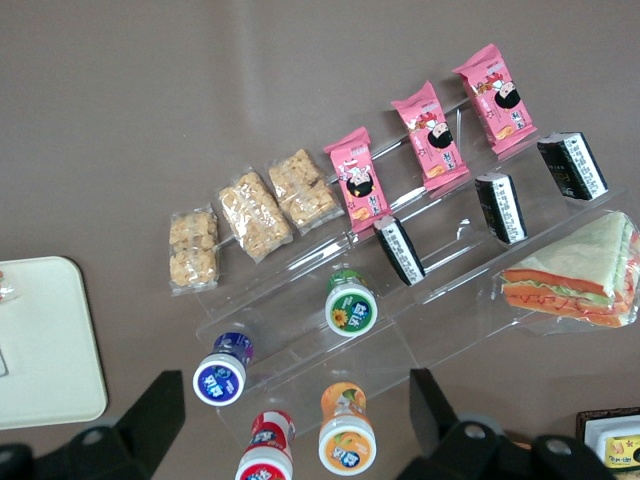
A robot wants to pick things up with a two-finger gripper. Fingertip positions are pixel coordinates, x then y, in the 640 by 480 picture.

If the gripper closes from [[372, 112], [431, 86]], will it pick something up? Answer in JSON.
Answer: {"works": false, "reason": "off_balance"}

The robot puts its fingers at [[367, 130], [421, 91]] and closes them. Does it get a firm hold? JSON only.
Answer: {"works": false, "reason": "finger_hits_object"}

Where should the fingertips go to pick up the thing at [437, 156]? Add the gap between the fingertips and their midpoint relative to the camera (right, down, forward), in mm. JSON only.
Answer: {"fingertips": [[394, 148], [451, 119]], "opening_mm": 83, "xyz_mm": [128, -139, 501]}

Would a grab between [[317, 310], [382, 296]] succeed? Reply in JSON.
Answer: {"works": true}

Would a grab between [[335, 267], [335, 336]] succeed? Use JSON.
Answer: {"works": true}

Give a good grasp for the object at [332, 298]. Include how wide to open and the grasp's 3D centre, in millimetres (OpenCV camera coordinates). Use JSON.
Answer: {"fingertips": [[316, 308], [383, 297]], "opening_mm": 76, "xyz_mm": [29, 70, 436]}

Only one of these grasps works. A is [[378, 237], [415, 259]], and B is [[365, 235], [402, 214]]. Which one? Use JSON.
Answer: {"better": "B", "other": "too_narrow"}

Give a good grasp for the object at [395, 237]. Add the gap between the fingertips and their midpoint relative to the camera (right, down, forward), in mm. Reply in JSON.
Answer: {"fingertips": [[377, 258], [416, 237]], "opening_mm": 51, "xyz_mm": [85, 9, 451]}

